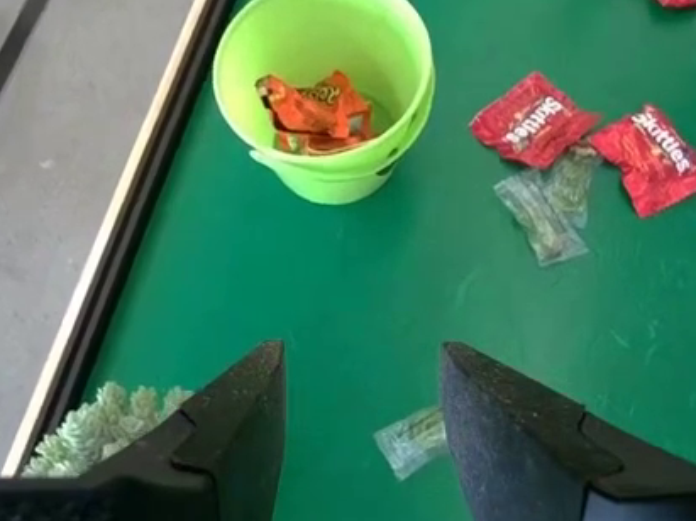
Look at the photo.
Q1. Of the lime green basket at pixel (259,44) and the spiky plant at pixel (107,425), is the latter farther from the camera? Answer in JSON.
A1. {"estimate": false}

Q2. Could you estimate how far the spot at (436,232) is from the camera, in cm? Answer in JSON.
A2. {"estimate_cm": 44.8}

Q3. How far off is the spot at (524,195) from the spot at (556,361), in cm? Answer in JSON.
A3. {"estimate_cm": 13.0}

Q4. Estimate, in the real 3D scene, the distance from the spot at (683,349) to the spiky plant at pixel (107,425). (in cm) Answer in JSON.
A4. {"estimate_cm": 39.7}

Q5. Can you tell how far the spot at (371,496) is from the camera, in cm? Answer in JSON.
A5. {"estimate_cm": 39.5}

